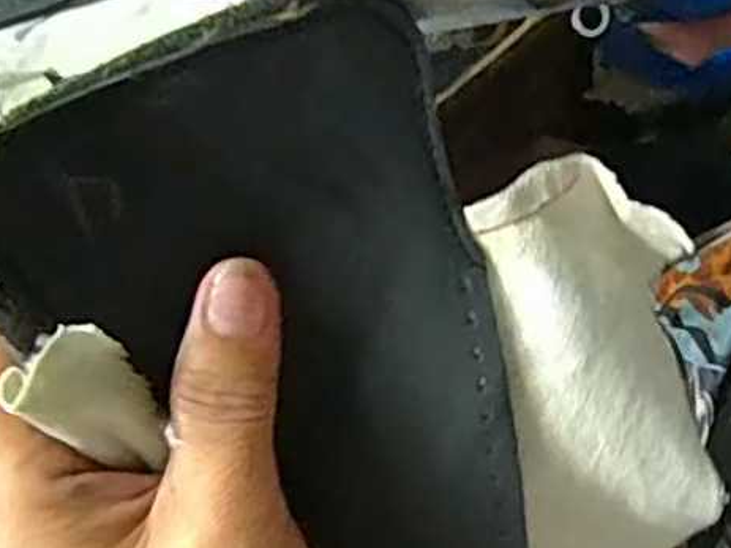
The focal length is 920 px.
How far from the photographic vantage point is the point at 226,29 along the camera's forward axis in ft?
0.583

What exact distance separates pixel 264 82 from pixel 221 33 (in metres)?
0.012

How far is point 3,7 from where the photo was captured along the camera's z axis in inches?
13.16

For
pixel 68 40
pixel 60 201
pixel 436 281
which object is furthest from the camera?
pixel 68 40

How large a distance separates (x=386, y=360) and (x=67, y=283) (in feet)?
0.216

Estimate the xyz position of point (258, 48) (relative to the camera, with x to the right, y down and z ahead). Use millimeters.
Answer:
(-19, -41, 179)

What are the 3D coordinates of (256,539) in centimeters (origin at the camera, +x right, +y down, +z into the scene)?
(-2.2, 5.3, 18.2)

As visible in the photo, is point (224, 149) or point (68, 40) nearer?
point (224, 149)

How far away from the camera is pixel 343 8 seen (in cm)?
17.9

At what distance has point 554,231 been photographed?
7.87 inches

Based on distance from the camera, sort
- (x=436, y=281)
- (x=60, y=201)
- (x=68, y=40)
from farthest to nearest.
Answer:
(x=68, y=40) > (x=436, y=281) > (x=60, y=201)

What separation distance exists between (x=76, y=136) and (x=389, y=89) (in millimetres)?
59

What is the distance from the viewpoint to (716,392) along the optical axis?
0.987ft

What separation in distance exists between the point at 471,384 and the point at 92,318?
7.9 centimetres

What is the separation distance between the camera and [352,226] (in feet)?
0.648

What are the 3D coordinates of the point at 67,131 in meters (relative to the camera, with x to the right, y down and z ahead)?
(-0.053, -0.025, 0.176)

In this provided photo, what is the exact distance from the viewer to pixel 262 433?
0.187 m

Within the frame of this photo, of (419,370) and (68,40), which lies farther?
(68,40)

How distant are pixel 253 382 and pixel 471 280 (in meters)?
0.051

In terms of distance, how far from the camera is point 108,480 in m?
0.187

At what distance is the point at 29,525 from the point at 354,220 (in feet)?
0.287

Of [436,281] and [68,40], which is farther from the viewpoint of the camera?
[68,40]

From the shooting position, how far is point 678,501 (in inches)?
8.28
